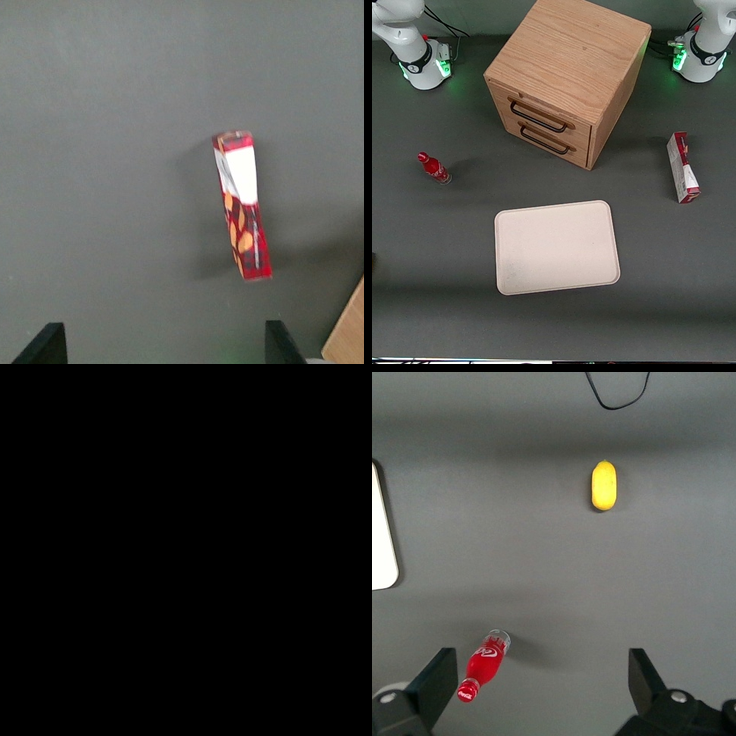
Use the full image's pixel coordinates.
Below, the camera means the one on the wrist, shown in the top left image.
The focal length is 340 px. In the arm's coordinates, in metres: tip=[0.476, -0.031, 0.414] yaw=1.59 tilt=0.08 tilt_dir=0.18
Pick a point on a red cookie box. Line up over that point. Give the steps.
Red cookie box: pixel (244, 206)
Spot straight below the gripper: (175, 187)
Gap right in the picture ~ 0.095 m
Gap up in the picture ~ -0.012 m
Picture right, in the arm's axes = (cos(yaw), sin(yaw)) = (cos(1.59), sin(1.59)) = (-0.019, 1.000)
Picture up, in the arm's axes = (-sin(yaw), cos(yaw)) = (-1.000, -0.019)
Move = gap right * picture right + gap up * picture up = 0.095 * (-0.019, 1.000) + (-0.012) * (-1.000, -0.019) = (0.010, 0.095) m
Goal = tip + move = (0.476, -0.031) + (0.010, 0.095) = (0.486, 0.064) m
Distance to move = sqrt(0.010**2 + 0.095**2) = 0.096 m
Lined up already (within 0.02 m)? 0.096 >= 0.02, so no
